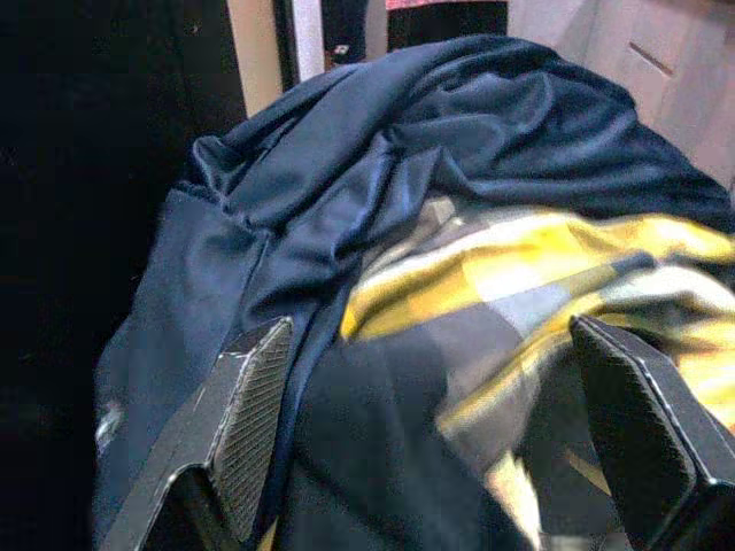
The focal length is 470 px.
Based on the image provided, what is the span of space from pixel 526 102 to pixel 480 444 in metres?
0.199

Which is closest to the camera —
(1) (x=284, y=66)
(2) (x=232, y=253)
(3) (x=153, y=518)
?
(3) (x=153, y=518)

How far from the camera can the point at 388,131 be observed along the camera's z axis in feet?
0.868

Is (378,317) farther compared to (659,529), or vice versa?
(378,317)

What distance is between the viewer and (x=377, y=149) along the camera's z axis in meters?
0.243

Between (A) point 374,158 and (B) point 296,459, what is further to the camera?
(A) point 374,158

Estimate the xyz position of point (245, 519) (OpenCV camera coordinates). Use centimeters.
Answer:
(-2.1, 4.1, 7.9)

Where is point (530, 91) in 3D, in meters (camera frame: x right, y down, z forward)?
(0.096, -0.111, 0.282)

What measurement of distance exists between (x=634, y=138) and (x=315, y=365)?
0.847ft

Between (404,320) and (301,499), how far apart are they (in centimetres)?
8.6

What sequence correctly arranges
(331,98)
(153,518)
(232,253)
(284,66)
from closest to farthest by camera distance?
(153,518) → (232,253) → (331,98) → (284,66)

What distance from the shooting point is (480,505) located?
0.166 m

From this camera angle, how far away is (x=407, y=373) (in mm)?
167

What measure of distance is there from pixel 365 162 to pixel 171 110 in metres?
0.199

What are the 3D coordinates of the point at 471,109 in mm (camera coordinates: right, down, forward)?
(59, -97, 273)

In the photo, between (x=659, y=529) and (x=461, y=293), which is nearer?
(x=659, y=529)

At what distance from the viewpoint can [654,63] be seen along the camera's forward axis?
1.157 m

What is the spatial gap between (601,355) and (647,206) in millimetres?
223

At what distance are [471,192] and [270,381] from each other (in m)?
0.184

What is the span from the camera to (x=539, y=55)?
1.118ft

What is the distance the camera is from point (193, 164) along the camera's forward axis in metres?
0.264

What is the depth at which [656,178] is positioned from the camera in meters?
0.275

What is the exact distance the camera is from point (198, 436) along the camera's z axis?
0.070 m
